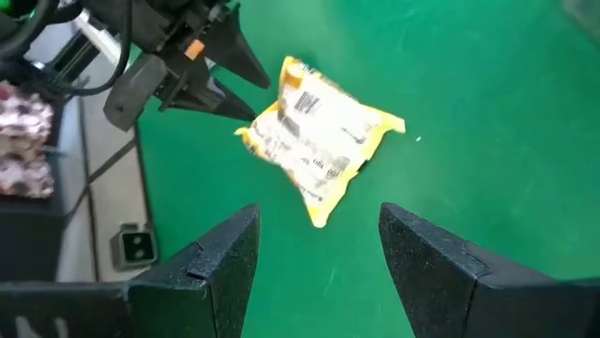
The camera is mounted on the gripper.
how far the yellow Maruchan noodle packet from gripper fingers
The yellow Maruchan noodle packet sits 184 millimetres from the gripper's fingertips.
